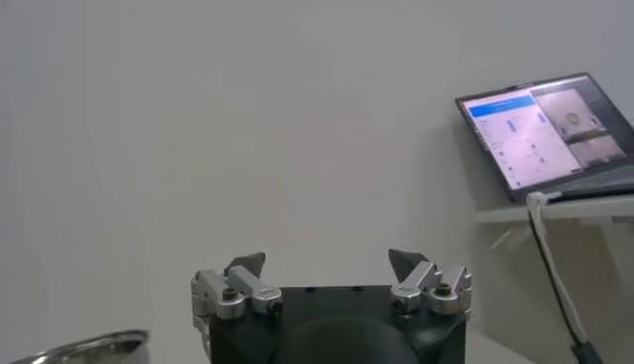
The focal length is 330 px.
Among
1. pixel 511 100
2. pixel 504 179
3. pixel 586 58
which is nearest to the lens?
pixel 504 179

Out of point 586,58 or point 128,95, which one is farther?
point 586,58

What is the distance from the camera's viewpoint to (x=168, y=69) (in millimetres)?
635

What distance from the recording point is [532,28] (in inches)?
29.87

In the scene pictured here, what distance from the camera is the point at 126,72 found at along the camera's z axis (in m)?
0.624

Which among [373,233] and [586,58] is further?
[586,58]

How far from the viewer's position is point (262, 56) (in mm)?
666

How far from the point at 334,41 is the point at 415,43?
0.599 ft

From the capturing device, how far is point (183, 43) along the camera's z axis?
64.1 centimetres

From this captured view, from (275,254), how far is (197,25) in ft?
1.584

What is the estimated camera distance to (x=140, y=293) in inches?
23.43

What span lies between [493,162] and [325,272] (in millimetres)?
387

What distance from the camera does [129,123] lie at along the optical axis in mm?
617

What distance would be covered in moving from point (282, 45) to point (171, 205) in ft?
1.278

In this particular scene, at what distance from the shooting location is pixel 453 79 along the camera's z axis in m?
0.720

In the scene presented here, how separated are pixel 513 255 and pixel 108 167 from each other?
83.3 cm

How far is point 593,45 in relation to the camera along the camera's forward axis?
0.774 metres

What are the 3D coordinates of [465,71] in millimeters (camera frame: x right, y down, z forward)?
(327, -260, 725)

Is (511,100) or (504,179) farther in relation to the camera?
(511,100)

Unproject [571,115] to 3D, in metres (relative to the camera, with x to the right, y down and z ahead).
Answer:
(0.526, -0.152, 0.674)

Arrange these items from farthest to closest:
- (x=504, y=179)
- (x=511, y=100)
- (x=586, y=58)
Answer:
(x=586, y=58)
(x=511, y=100)
(x=504, y=179)

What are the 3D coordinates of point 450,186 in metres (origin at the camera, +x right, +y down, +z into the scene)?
(0.278, -0.003, 0.689)

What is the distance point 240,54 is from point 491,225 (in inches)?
24.44
